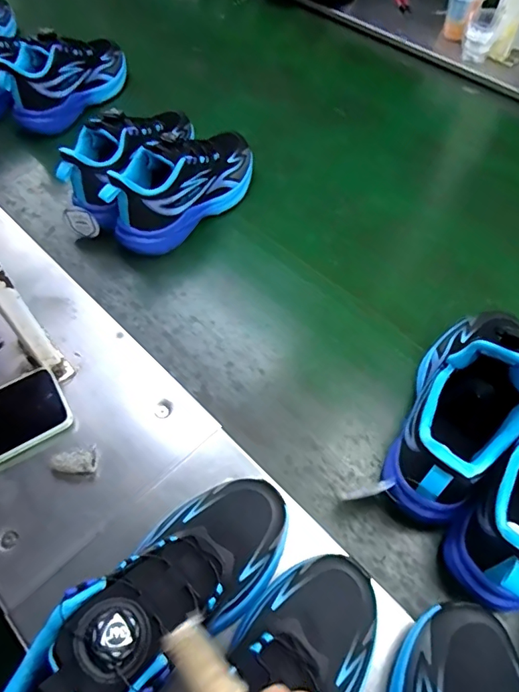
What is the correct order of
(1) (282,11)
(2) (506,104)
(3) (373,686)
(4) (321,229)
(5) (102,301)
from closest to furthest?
(3) (373,686) < (5) (102,301) < (4) (321,229) < (2) (506,104) < (1) (282,11)

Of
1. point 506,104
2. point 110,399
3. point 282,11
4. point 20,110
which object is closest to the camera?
point 110,399

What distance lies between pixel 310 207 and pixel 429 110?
424mm

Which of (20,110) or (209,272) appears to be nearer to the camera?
(209,272)

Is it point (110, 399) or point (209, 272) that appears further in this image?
point (209, 272)

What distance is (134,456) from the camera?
1.531 feet

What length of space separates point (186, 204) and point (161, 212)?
39mm

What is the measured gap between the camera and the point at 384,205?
2.194 ft

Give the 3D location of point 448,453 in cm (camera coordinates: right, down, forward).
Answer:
(15.0, 8.5, 38.0)

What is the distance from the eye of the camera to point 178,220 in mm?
623

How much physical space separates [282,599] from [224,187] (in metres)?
0.519

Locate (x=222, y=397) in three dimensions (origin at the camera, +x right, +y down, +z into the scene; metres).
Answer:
(-0.040, 0.055, 0.512)

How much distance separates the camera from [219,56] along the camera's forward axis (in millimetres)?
1042

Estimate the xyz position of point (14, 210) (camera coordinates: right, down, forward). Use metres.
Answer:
(-0.354, -0.196, 0.685)

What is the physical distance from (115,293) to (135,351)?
0.311ft

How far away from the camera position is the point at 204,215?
659mm

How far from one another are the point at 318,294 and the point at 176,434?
0.846 feet

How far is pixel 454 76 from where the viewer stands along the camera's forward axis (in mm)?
882

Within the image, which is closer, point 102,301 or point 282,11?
point 102,301

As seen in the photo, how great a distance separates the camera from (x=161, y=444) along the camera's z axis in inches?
18.50

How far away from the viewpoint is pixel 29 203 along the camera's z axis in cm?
69.7

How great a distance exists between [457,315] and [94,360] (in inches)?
16.60

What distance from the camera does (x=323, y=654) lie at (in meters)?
0.317
